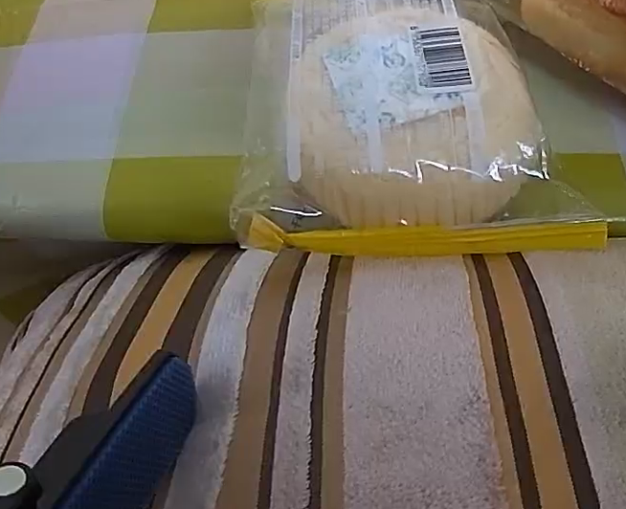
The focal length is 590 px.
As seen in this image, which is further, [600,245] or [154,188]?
[154,188]

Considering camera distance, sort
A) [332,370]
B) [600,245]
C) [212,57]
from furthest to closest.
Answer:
1. [212,57]
2. [600,245]
3. [332,370]

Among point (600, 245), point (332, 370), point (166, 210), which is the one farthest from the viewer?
point (166, 210)

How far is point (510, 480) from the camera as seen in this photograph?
9.2 centimetres

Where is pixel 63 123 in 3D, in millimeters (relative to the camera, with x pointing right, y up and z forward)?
(-92, 44, 196)

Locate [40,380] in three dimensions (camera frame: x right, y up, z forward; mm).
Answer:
(-75, -35, 145)

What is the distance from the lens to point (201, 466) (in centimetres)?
10.6

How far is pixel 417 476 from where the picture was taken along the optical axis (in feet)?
0.314

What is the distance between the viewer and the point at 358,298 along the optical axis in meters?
0.133

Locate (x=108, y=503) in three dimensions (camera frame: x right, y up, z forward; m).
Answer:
(-0.033, -0.039, 0.083)

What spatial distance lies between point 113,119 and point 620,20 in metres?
0.167

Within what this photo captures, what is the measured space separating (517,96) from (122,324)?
0.120m

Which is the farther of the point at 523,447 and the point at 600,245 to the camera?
the point at 600,245

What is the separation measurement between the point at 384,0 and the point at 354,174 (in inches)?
2.35

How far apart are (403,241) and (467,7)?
0.075 m

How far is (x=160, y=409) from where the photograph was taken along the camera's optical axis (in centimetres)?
10.3

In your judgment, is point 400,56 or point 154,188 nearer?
point 400,56

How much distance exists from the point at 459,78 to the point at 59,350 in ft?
0.428

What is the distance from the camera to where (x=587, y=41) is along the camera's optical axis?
15.5 cm

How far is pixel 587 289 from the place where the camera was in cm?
12.5

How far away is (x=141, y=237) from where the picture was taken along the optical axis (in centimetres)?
18.5

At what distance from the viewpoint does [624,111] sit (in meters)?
0.183

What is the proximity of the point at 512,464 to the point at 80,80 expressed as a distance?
0.629 ft
